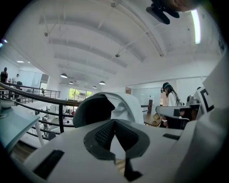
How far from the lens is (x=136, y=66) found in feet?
10.80

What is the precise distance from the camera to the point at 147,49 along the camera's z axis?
2.09 m

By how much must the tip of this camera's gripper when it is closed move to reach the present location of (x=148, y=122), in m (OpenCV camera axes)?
(0.748, 0.627, 0.885)

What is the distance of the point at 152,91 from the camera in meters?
3.84

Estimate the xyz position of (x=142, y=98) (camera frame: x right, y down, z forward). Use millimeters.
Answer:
(2507, 558, 4528)

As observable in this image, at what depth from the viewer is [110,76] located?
18.882 ft

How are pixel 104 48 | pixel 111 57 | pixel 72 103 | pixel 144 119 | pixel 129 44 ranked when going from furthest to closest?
1. pixel 111 57
2. pixel 104 48
3. pixel 129 44
4. pixel 144 119
5. pixel 72 103

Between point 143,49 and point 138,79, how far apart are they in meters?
1.76

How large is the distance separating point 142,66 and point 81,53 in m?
4.16

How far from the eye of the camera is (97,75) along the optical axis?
218.30 inches

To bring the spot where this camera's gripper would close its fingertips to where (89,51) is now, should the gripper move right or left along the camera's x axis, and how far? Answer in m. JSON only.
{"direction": "left", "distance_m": 1.512}

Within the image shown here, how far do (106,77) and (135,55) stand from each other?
4087 mm

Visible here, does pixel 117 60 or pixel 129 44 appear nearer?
pixel 129 44

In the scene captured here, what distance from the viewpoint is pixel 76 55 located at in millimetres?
3045

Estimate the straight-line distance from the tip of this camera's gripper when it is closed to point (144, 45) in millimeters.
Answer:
3305

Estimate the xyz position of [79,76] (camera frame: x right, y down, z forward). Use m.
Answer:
(-4.102, -1.838, 5.584)

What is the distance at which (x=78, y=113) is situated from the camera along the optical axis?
172 mm

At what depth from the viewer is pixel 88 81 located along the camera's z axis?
6472mm

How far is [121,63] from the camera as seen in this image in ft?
12.59

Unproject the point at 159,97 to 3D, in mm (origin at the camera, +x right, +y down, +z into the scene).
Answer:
(3385, 412, 3367)

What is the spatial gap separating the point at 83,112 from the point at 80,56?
4.69 m

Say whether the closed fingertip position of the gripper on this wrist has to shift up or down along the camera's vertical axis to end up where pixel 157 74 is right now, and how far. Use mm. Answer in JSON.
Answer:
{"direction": "up", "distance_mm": 921}

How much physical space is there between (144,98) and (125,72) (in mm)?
2786

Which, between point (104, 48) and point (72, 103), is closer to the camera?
point (72, 103)

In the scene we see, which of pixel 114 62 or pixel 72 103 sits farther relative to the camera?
pixel 114 62

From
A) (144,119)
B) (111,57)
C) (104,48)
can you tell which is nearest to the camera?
(144,119)

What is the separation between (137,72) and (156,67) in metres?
1.23
